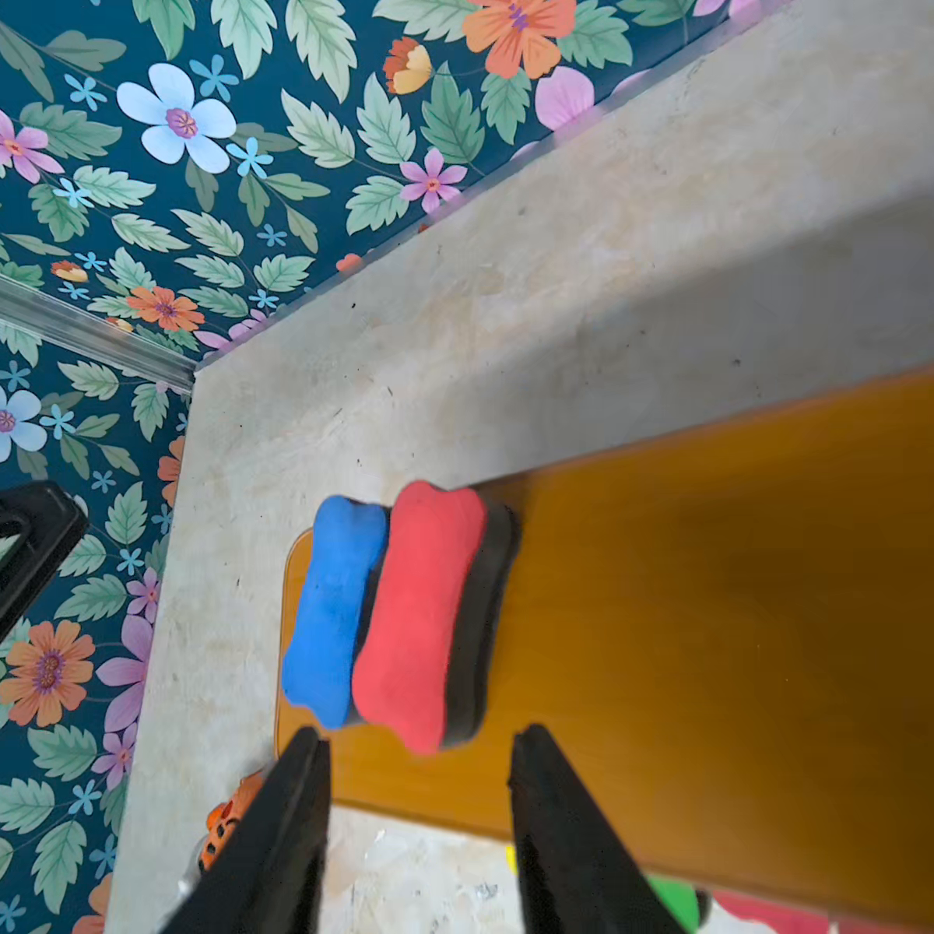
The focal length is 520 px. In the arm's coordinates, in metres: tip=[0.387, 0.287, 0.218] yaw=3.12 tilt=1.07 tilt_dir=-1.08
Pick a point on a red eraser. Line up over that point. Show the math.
Red eraser: pixel (429, 644)
Going straight down, the gripper lands at: (564, 736)
Error right in the image ≈ -0.028 m
Error up in the image ≈ 0.021 m
Image right, in the arm's axes = (cos(yaw), sin(yaw)) = (cos(3.12), sin(3.12)) = (-1.000, 0.022)
Image up, in the arm's axes = (-sin(yaw), cos(yaw)) = (-0.022, -1.000)
Move = error right × image right + error up × image up = -0.028 × (-1.000, 0.022) + 0.021 × (-0.022, -1.000) = (0.028, -0.022) m
Goal = tip + move = (0.387, 0.287) + (0.028, -0.022) = (0.415, 0.265) m
Length of the move = √(0.028² + (-0.022)²) = 0.036 m
Lined up before moving (within 0.02 m)? 0.036 ≥ 0.02, so no
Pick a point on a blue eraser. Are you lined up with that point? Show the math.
Blue eraser: pixel (351, 527)
Going straight down, the gripper lands at: (564, 736)
Error right in the image ≈ -0.061 m
Error up in the image ≈ 0.059 m
Image right, in the arm's axes = (cos(yaw), sin(yaw)) = (cos(3.12), sin(3.12)) = (-1.000, 0.022)
Image up, in the arm's axes = (-sin(yaw), cos(yaw)) = (-0.022, -1.000)
Move = error right × image right + error up × image up = -0.061 × (-1.000, 0.022) + 0.059 × (-0.022, -1.000) = (0.060, -0.060) m
Goal = tip + move = (0.387, 0.287) + (0.060, -0.060) = (0.447, 0.227) m
Length of the move = √(0.060² + (-0.060)²) = 0.085 m
Lined up (within 0.02 m)? 0.085 ≥ 0.02, so no
